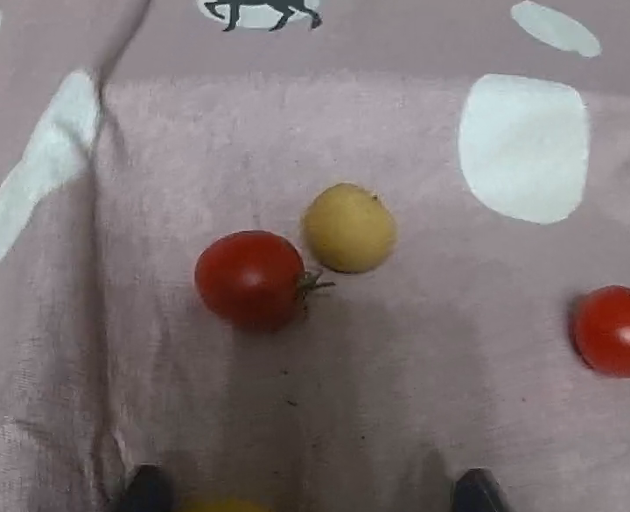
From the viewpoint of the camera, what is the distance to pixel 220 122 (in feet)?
0.58

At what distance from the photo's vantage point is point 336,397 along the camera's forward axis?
141 millimetres

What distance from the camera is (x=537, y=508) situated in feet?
0.41

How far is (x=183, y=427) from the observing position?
129 mm

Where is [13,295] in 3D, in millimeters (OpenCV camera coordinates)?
(-75, 8, 119)

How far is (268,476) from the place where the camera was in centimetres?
12.4

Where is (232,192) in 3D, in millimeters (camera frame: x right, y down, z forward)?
(-27, -21, 174)

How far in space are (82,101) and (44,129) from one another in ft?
0.06

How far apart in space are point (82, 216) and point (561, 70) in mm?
269

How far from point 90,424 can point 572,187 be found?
0.20 meters

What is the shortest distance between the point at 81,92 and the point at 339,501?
148 mm

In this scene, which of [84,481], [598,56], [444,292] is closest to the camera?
[84,481]

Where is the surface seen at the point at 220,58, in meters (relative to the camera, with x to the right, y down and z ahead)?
(-0.042, -0.091, 0.232)

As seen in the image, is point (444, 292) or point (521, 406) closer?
point (521, 406)

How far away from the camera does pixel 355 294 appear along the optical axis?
163 mm

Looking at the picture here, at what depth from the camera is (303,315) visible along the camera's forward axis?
0.16 m

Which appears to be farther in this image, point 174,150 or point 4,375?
point 174,150

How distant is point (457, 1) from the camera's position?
1.046ft

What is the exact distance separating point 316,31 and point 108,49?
0.355ft

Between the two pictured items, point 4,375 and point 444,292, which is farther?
point 444,292

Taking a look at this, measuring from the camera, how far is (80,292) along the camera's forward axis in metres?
0.13

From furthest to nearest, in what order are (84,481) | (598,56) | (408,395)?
(598,56) > (408,395) > (84,481)

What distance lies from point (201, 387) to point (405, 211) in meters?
0.09
